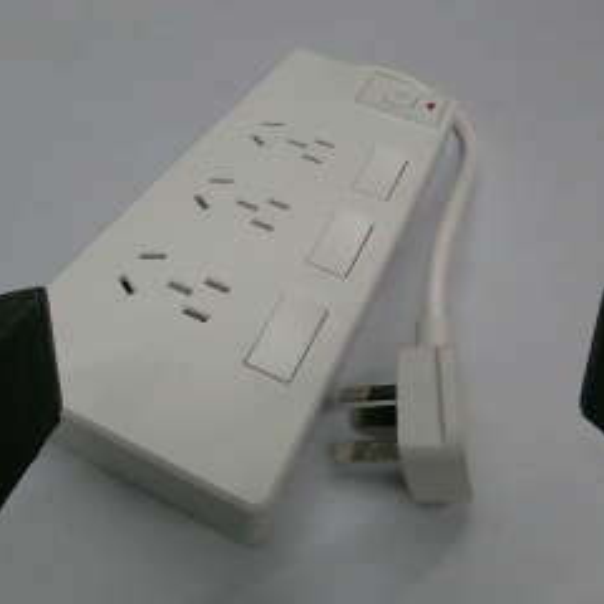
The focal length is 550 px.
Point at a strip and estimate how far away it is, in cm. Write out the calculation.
Pixel: (255, 265)
Endpoints: (123, 214), (356, 324)
Size in the image = sqrt((356 - 123)**2 + (324 - 214)**2) = 258 px
True size ~ 8.4 cm
Depth = focal length * true size / size in the image = 550 * 8.4 / 258 = 17.9 cm
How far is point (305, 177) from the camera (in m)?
0.205
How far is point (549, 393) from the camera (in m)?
0.185
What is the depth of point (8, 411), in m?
0.078
